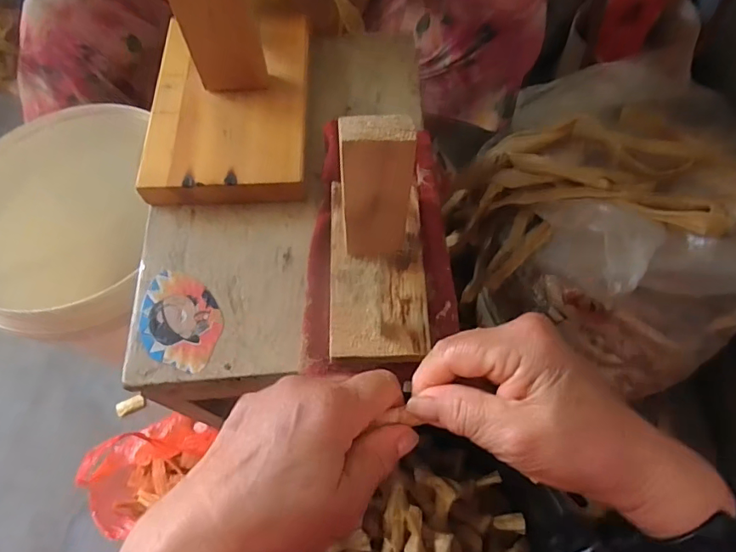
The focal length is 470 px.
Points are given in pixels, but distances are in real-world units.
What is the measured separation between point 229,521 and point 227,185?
26.4 cm

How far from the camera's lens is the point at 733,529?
0.195 meters

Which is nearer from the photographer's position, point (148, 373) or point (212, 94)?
point (148, 373)

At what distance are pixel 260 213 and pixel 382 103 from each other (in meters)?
0.159

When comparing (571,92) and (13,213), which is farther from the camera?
(571,92)

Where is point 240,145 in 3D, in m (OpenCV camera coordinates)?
(-0.105, -0.108, 0.392)

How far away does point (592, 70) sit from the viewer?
0.668 metres

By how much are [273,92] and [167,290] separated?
195 millimetres

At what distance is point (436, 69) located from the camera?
567 millimetres

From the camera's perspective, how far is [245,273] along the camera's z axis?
37.2cm

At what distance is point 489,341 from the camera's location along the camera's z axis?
21.5cm

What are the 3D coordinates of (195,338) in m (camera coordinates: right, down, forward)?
(-0.127, 0.046, 0.348)

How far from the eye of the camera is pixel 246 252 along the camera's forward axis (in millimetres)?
380

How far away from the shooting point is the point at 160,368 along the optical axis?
13.27 inches

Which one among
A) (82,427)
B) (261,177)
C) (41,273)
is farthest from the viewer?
(82,427)

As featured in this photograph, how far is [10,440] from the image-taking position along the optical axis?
2.322ft

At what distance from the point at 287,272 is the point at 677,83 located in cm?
62.7

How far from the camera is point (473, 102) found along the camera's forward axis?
0.598 m

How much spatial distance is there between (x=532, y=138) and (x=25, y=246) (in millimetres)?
650

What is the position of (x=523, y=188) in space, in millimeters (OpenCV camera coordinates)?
(191, -107, 582)

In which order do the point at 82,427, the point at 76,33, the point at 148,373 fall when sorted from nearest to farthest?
the point at 148,373 → the point at 76,33 → the point at 82,427

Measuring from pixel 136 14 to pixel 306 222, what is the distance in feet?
1.342

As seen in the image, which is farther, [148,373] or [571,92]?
[571,92]
